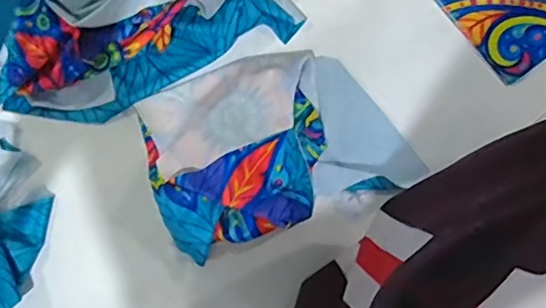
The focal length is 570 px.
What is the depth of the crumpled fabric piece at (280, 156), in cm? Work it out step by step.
Endpoints: (161, 218), (396, 128)
Actual size: about 27.9 cm
Size in pixels = sqrt((396 - 161)^2 + (218 - 128)^2) = 252 px
Distance = focal length * actual size / size in pixels = 570 * 27.9 / 252 = 63.1 cm
